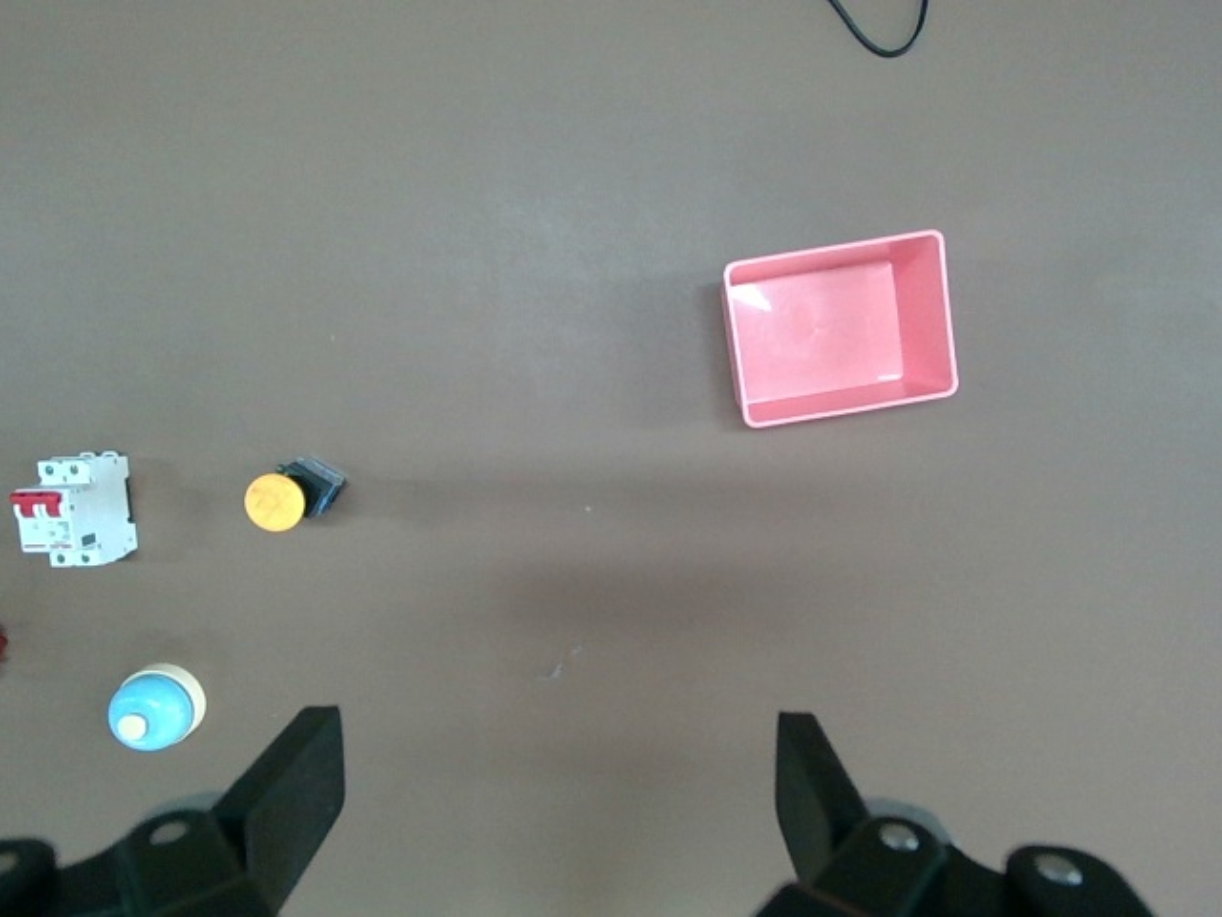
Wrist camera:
### which is narrower irl: the breaker or the yellow button?
The yellow button.

### Considering the location of the breaker at (73,520), what displacement along the camera's left/right, up/down and forward/back would the yellow button at (273,495) need to reach it? No need to be exact.
Left: 149 millimetres, then down: 18 millimetres, then forward: 19 millimetres.

